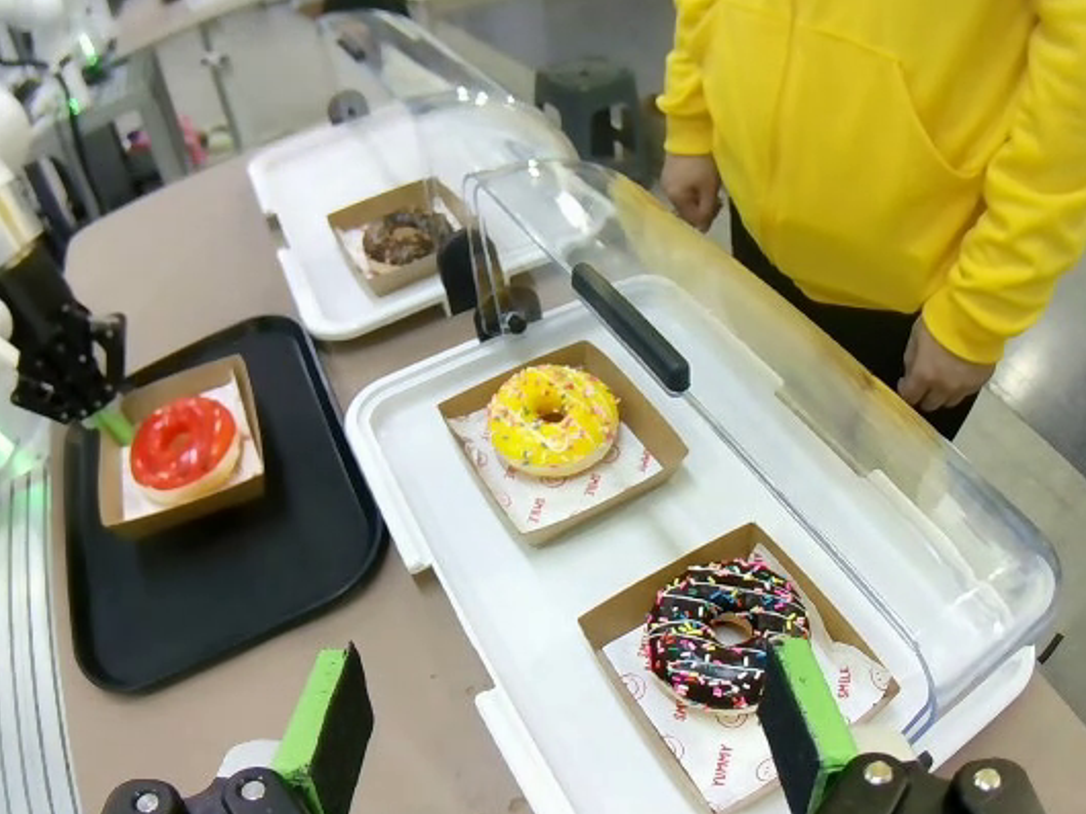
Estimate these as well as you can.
I need the width of the yellow donut at (554,415).
a: 5 cm
b: 9 cm
c: 15 cm
d: 25 cm
b

Between the yellow donut at (554,415) and the white display tray at (521,595), which is nearer the lens?
a: the yellow donut
b: the white display tray
b

How far from the white display tray at (521,595) is the red-glazed donut at (185,441)?
a: 40 cm
b: 28 cm
b

